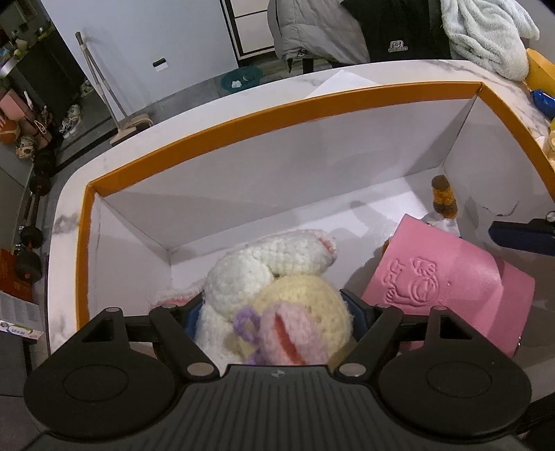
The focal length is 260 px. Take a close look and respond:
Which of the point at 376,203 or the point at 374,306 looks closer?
the point at 374,306

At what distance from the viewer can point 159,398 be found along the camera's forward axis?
4.6cm

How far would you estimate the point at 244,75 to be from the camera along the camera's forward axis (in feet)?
4.69

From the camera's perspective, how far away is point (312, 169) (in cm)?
17.7

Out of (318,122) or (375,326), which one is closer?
(375,326)

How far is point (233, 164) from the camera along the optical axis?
0.495 feet

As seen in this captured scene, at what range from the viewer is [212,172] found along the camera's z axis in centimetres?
15.1

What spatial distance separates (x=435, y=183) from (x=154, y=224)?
195mm

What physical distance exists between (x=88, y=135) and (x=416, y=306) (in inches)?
92.23

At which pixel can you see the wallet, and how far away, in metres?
(447,291), 0.111 metres

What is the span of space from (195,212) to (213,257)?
51mm

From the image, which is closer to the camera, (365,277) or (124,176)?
(124,176)

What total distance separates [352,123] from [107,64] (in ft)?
5.40

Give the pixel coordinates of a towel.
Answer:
(486, 35)

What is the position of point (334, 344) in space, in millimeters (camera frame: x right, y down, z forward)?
(21, 41, 88)

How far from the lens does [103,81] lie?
1064 mm

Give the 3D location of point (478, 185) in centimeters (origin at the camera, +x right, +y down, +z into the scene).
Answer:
(17.7, -4.1, 17.7)

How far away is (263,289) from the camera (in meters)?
0.10

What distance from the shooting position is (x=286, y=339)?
0.274ft

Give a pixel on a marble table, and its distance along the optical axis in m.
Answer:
[66,222], 0.270 m
